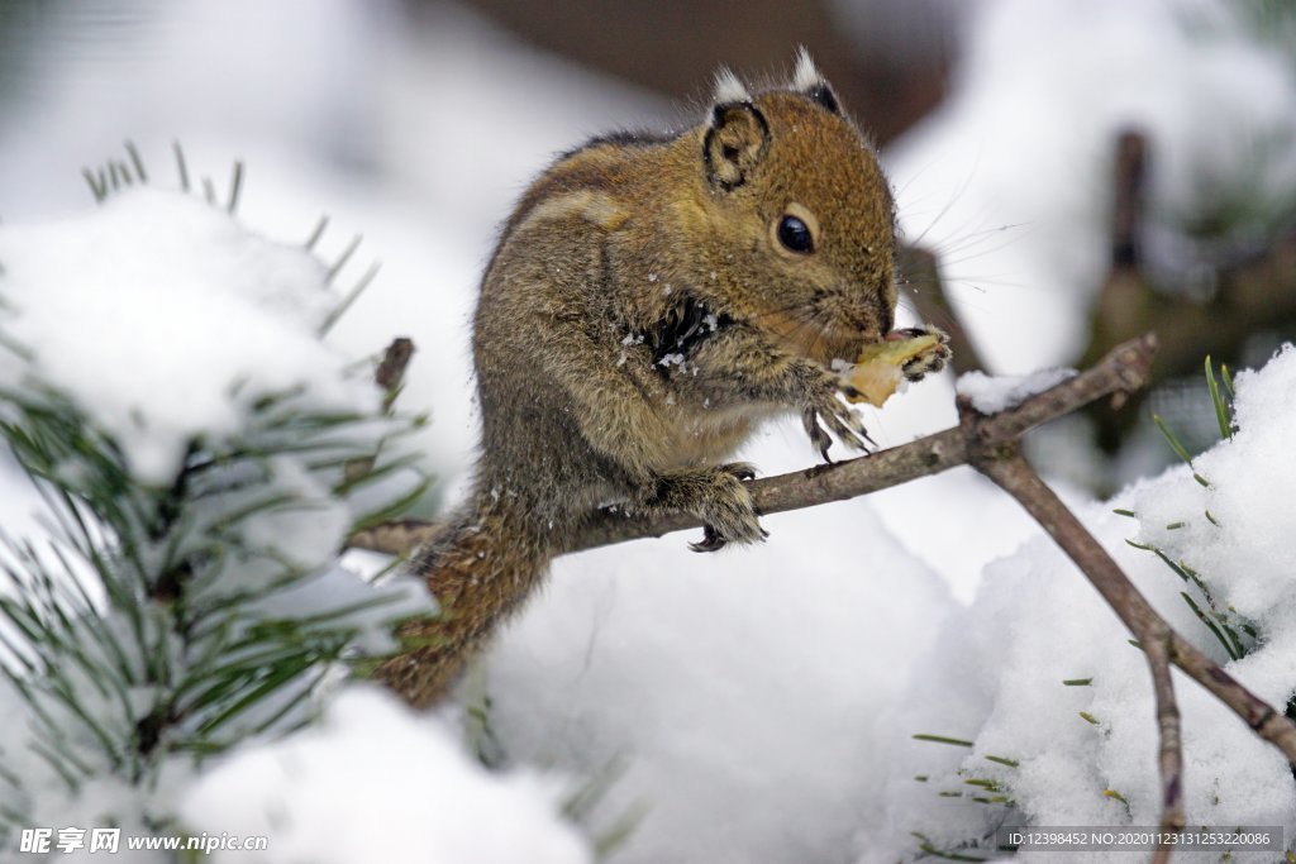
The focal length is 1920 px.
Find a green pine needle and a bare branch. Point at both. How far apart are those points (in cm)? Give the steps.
Green pine needle: at (1219, 402), depth ≈ 30.2 cm
Bare branch: at (851, 472), depth ≈ 31.6 cm
Gap in the image plane ≈ 5.7 cm
Depth gap = 31.6 - 30.2 = 1.4 cm
Straight-line distance = √(gap in the image plane² + depth gap²) = √(5.7² + 1.4²) = 5.9 cm
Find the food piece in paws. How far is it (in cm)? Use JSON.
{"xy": [896, 363], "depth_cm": 39.0}
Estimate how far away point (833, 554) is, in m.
0.390
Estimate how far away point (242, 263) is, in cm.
25.5
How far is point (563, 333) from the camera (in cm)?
42.5
